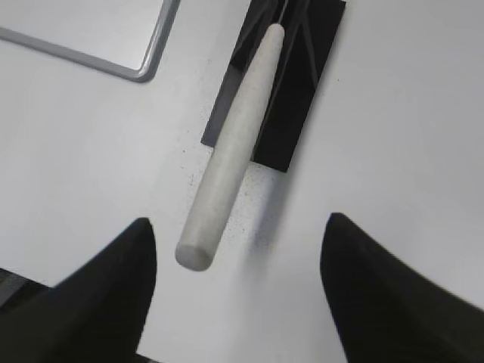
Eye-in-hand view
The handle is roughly 1.8 cm across.
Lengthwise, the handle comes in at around 12.6 cm.
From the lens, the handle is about 17.0 cm away.
